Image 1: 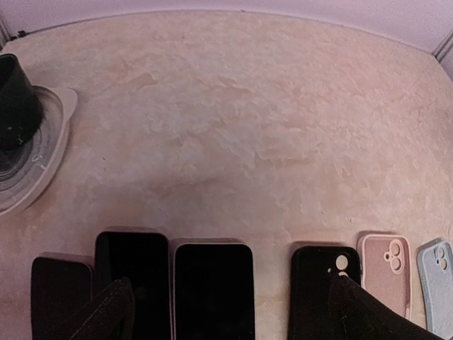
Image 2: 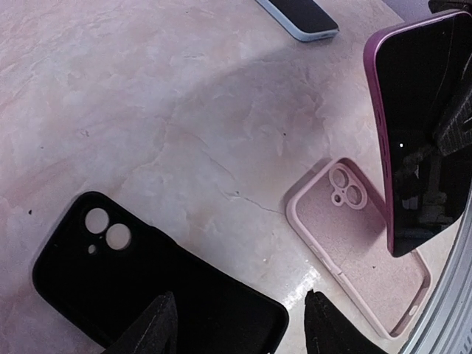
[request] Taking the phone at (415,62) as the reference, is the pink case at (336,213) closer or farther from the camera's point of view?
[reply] Farther.
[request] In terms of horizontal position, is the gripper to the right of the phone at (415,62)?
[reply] No.
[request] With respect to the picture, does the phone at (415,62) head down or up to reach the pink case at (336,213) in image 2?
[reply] Down.
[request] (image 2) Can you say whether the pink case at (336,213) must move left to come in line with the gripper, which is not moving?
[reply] Yes.
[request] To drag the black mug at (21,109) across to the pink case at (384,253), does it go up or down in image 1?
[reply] Down.
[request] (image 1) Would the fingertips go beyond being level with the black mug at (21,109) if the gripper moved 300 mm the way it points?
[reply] Yes.
